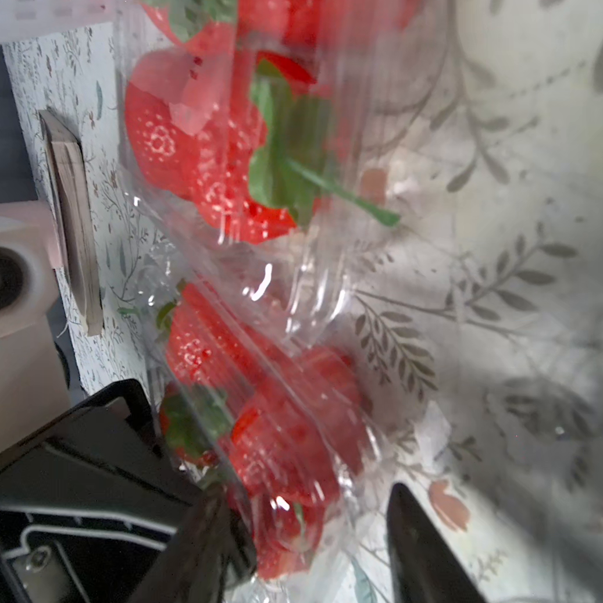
the strawberry near x=283, y=446 ahead of fingertips along the tool axis ... 0.01 m
